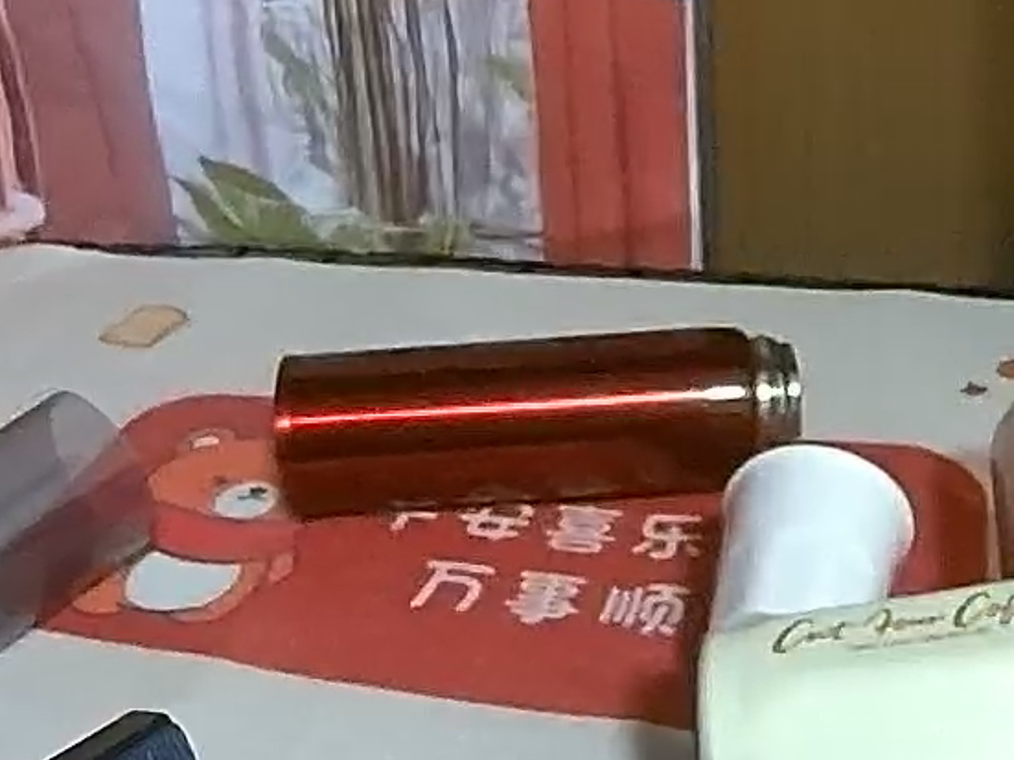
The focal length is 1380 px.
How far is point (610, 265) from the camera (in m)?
0.878
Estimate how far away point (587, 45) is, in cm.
89.7
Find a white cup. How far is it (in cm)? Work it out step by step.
Position in the image: (821, 527)
Opposite edges: (721, 542), (912, 509)
Size in pixels = sqrt((912 - 721)^2 + (542 - 509)^2) = 194 px
True size ≈ 6.5 cm
Depth = focal length * true size / size in pixels = 1380 * 6.5 / 194 = 46.2 cm
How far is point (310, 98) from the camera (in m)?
0.928
